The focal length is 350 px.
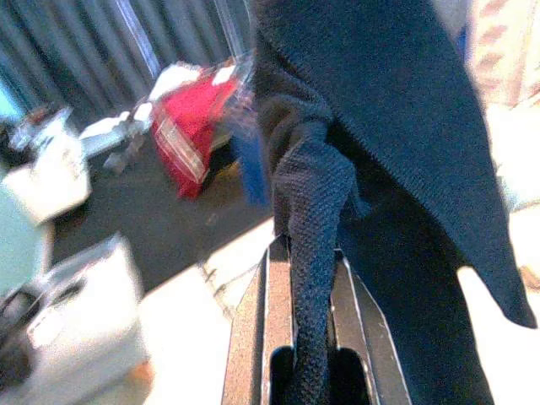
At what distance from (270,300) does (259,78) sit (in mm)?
72

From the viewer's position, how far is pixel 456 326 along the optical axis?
0.389 feet

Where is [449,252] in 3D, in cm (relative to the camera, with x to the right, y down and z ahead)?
(5.7, 1.6, 10.9)

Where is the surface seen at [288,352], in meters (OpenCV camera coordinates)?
(0.003, 0.028, 0.063)

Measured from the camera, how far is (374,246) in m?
0.11

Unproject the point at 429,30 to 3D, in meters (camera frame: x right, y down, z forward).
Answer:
(0.049, -0.053, 0.106)

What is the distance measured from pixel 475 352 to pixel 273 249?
9.1 cm

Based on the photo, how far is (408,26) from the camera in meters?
0.10

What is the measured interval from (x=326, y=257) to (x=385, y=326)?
0.02 meters

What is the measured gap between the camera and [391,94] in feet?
0.34

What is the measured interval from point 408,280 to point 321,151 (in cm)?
5.7

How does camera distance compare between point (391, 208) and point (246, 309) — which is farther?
point (391, 208)

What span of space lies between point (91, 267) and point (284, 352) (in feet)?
4.27

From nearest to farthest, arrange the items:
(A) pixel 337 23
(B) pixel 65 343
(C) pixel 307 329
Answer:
(C) pixel 307 329, (A) pixel 337 23, (B) pixel 65 343

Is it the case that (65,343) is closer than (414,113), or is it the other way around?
(414,113)

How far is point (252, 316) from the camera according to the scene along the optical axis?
6.8 cm

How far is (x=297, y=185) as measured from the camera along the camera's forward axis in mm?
84

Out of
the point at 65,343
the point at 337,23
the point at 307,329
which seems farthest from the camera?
the point at 65,343

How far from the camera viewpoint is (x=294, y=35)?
9.9 centimetres

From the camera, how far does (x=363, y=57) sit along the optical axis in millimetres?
102

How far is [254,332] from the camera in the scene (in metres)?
0.07
